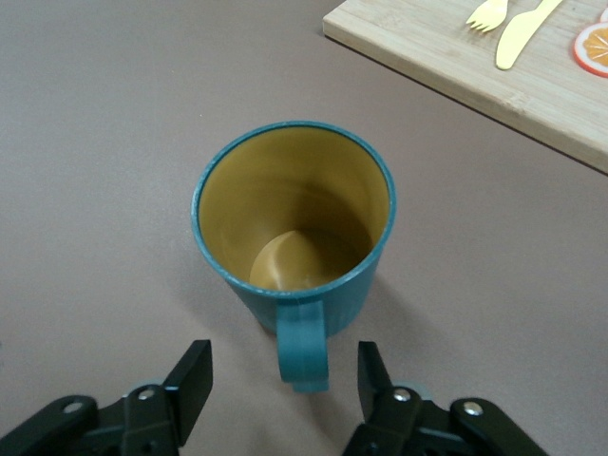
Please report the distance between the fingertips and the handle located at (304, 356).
3.9 centimeters
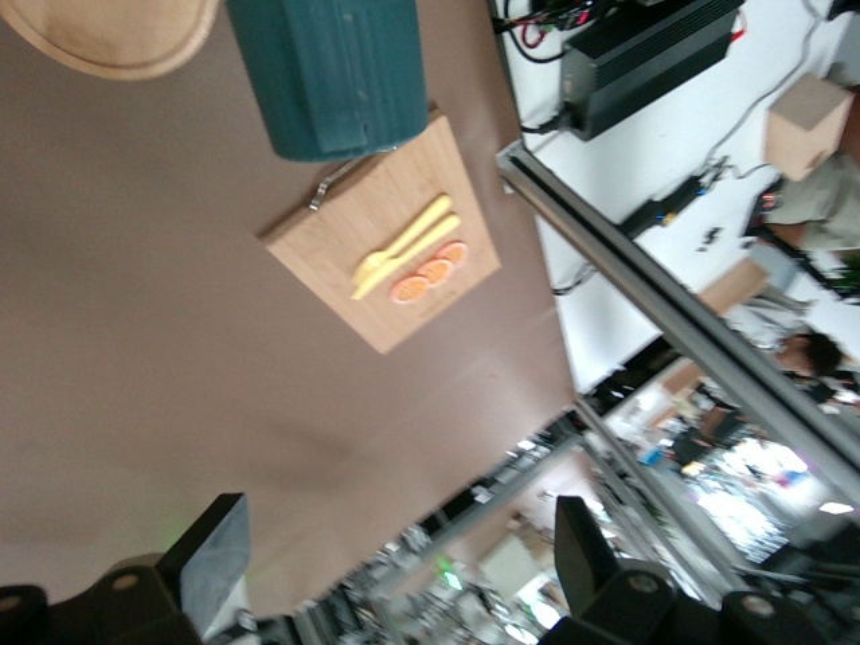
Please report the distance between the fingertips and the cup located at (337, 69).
16.1 centimeters
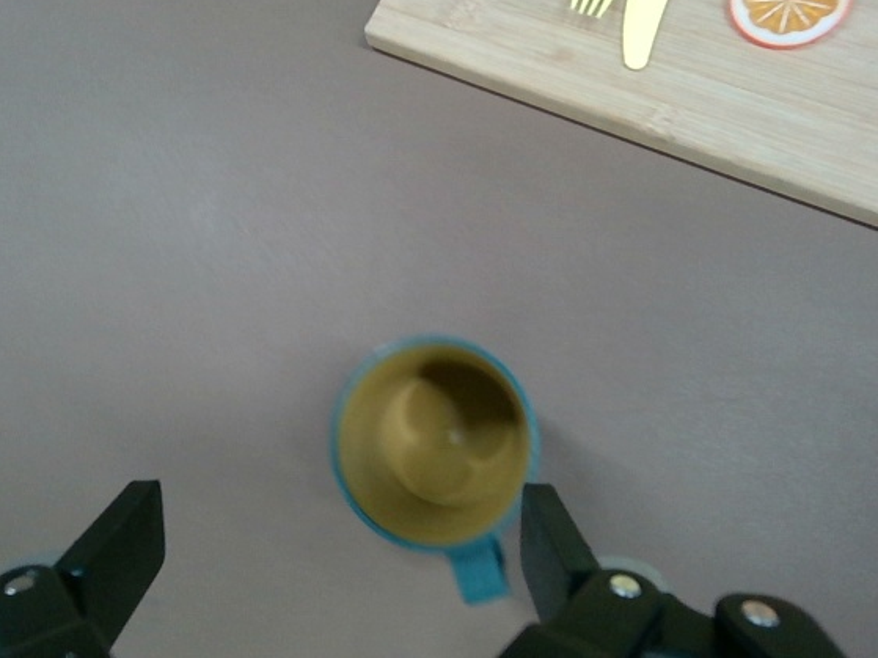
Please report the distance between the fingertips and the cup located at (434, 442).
16.9 centimeters
